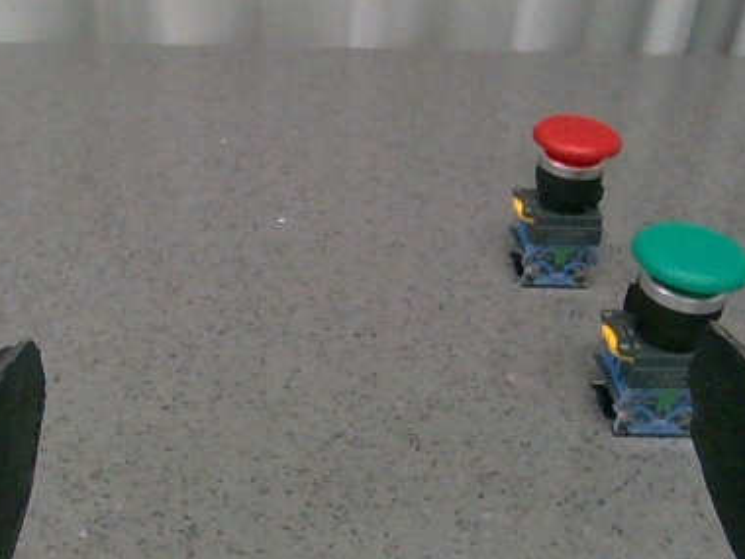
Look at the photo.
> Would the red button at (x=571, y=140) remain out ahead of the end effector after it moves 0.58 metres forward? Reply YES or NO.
NO.
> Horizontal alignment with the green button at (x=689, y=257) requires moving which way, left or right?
Right.
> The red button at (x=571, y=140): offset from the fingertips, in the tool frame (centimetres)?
11.9 centimetres right, 8.2 centimetres down, 23.3 centimetres forward.
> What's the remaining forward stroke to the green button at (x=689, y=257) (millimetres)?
About 144 millimetres.
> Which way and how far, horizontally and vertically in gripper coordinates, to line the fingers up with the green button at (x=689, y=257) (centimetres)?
13.2 centimetres right, 8.3 centimetres down.
